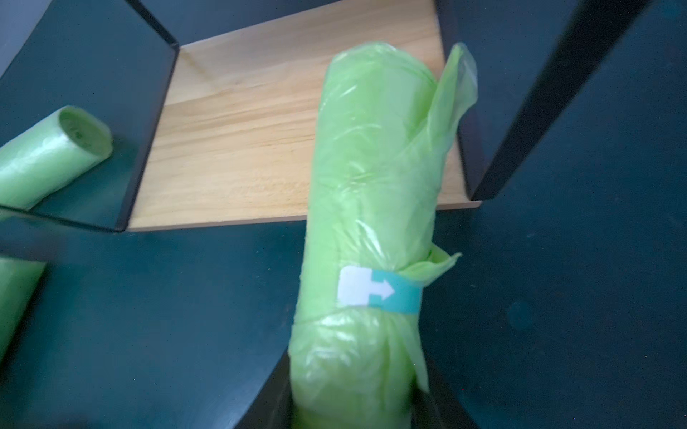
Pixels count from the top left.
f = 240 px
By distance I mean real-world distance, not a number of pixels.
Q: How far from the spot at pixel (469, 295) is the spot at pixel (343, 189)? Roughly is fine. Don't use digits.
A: Eleven centimetres.
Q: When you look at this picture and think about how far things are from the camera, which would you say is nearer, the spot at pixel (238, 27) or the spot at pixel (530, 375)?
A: The spot at pixel (530, 375).
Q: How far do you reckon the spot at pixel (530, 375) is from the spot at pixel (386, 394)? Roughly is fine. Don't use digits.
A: Eleven centimetres.
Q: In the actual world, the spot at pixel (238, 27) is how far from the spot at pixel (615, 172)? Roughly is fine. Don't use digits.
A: Thirty-seven centimetres.
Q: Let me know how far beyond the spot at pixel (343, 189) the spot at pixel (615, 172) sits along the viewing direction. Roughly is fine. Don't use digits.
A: Six centimetres.
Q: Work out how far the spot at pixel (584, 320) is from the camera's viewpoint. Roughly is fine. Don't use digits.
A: Thirteen centimetres.
